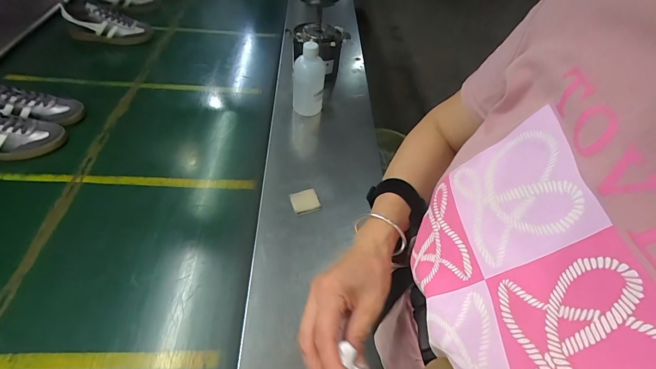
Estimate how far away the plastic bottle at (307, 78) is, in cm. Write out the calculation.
Opposite edges: (312, 41), (305, 116)
Actual size ≈ 19.7 cm
Apparent size = √((312 − 305)² + (116 − 41)²) = 75 px
Focal length ≈ 330 px
Depth = focal length × actual size ÷ apparent size = 330 × 19.7 ÷ 75 = 86.7 cm
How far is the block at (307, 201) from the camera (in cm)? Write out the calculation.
Opposite edges: (291, 205), (318, 197)
Actual size ≈ 5.8 cm
Apparent size = √((318 − 291)² + (205 − 197)²) = 28 px
Depth = focal length × actual size ÷ apparent size = 330 × 5.8 ÷ 28 = 68.4 cm
